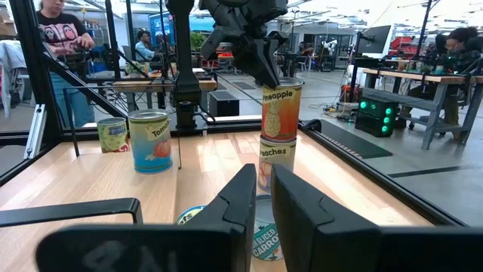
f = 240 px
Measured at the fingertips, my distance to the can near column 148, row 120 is 335 mm.
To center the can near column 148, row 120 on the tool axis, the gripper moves 165 mm to the left and 61 mm down.
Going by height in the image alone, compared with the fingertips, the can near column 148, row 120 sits higher.
